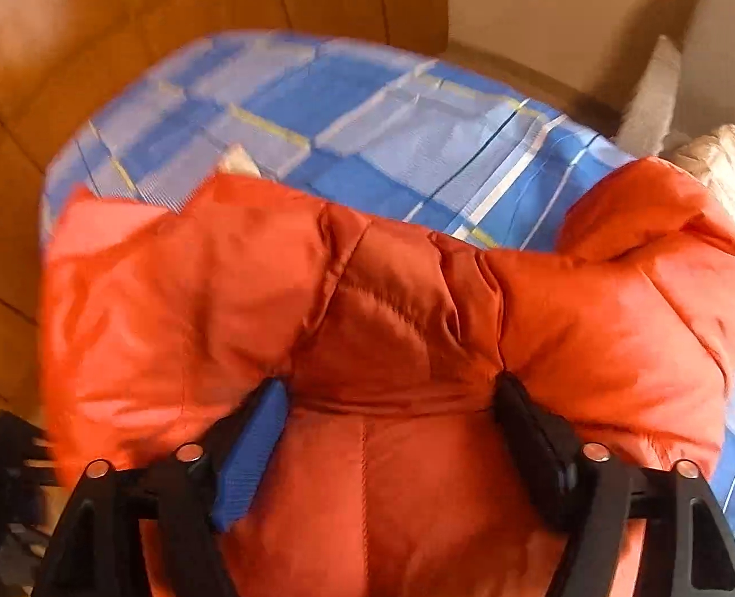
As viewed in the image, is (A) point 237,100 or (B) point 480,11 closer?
(A) point 237,100

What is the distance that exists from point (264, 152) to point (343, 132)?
85mm

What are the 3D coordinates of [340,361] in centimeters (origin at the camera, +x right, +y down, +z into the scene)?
(-0.9, 2.1, 11.4)

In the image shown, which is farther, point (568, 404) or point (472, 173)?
point (472, 173)

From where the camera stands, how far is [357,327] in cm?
11.3

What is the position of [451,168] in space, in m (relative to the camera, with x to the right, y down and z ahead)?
(0.071, -0.111, 0.279)

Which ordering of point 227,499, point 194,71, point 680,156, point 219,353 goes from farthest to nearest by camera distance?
point 194,71 > point 680,156 > point 219,353 > point 227,499

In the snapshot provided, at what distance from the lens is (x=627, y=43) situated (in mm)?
640

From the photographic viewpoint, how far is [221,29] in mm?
671

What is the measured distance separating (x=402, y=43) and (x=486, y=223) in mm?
1250

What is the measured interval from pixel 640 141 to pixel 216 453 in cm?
51.8

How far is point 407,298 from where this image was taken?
0.367 feet

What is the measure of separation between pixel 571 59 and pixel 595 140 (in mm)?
1010

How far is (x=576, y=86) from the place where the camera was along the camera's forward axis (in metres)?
0.925

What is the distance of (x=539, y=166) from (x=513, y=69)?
1.214 m

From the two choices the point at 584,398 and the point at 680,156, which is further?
the point at 680,156

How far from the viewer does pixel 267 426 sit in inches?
3.73

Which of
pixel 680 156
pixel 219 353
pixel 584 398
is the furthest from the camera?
pixel 680 156

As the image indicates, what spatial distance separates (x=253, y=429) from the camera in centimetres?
8.6

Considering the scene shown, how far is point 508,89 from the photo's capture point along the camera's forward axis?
0.323 metres

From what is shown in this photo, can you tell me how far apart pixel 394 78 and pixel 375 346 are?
14.74 inches

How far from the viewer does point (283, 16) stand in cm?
75.1

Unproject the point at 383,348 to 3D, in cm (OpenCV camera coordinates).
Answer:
(0.5, 1.6, 11.0)
